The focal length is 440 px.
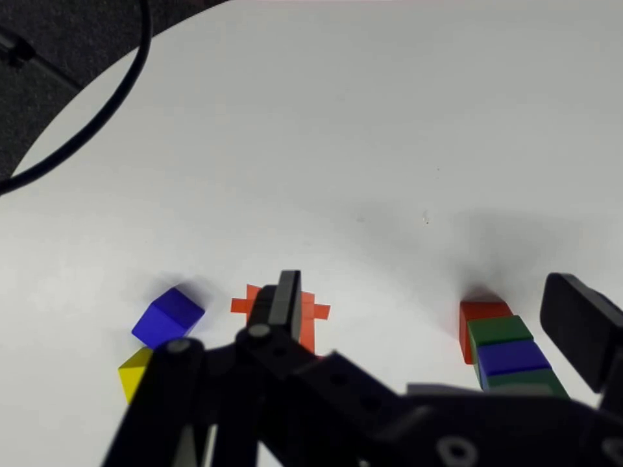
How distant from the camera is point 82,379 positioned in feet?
1.99

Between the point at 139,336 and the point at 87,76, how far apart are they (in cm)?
105.8

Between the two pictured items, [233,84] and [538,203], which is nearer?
[538,203]

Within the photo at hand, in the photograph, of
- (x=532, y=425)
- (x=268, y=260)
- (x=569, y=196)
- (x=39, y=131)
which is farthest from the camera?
(x=39, y=131)

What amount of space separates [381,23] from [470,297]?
0.994ft

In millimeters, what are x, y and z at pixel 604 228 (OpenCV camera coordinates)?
(301, -5, 441)

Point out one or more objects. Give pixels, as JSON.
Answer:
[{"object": "black cable", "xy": [80, 136]}, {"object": "marked zone", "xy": [307, 320]}]

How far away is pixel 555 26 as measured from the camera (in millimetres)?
408

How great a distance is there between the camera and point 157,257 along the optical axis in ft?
1.78

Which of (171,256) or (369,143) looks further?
(171,256)

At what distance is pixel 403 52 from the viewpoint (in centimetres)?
43.8

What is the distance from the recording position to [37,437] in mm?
648

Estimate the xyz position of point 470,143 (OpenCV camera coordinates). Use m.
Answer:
(0.163, -0.093, 0.446)

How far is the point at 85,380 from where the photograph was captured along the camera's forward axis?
1.992 feet

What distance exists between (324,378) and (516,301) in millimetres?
446

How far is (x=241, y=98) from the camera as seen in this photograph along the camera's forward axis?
47.9 cm

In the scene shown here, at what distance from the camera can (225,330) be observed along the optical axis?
549 mm

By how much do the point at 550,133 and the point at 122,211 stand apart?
1.570 ft
